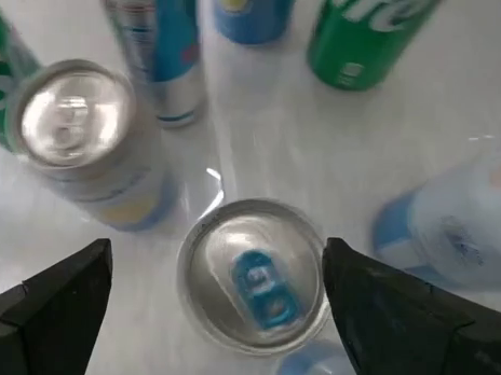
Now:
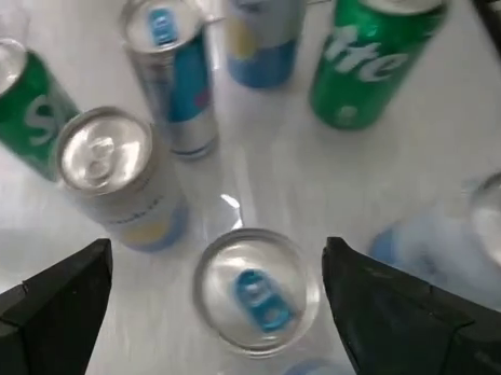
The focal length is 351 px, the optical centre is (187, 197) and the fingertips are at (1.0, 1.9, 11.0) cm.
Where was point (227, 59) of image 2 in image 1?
[215, 11]
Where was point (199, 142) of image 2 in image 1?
[186, 106]
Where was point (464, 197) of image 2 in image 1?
out of view
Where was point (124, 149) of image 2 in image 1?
[100, 112]
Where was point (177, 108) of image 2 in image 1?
[161, 63]
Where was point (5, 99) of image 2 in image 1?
out of view
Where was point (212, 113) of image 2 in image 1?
[200, 71]
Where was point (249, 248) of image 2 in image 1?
[252, 223]
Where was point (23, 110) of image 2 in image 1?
out of view
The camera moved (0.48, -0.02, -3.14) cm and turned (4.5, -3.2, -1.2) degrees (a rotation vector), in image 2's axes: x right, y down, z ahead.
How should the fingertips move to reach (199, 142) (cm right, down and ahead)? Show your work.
In image 1: (186, 106)
Lens distortion: small
Without the rotation = (186, 106) rotated by (-4.5, 3.2, 1.2) degrees = (207, 135)
Shift in x = 207 − 199 = 8 px, too small to triangulate
Depth ≈ 28.8 cm
Right of the camera = (x − centre x) × depth ÷ focal length = (199 − 187) × 28.8 ÷ 351 = 1.0 cm
Down from the camera = (y − centre y) × depth ÷ focal length = (142 − 197) × 28.8 ÷ 351 = -4.5 cm
Offset = (right, down, depth) − fingertips = (1.0, -4.5, 28.8) − (1.0, 1.9, 11.0) = (0.0, -6.4, 17.8) cm
Between the fingers? no
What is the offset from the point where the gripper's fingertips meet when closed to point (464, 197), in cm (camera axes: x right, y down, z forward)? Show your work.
In image 1: out of view, so can't triangulate
Depth ≈ 16.4 cm
Right of the camera ≈ 13.2 cm
Down from the camera ≈ 0.0 cm
Offset = (right, down, depth) − fingertips = (13.2, 0.0, 16.4) − (1.0, 1.9, 11.0) = (12.2, -1.9, 5.4) cm
Between the fingers? no
